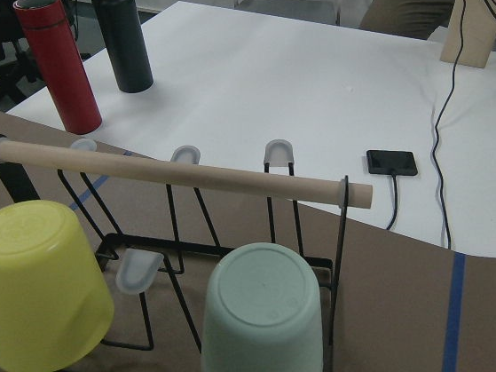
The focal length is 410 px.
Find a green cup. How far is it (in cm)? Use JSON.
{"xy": [263, 310], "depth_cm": 19.9}
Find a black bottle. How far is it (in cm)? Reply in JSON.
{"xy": [122, 30], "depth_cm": 74.0}
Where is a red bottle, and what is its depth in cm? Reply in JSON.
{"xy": [57, 62], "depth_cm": 62.7}
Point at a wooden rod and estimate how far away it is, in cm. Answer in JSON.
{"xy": [183, 173], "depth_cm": 24.2}
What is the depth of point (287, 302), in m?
0.203
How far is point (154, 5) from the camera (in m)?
2.732
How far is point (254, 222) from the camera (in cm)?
44.1
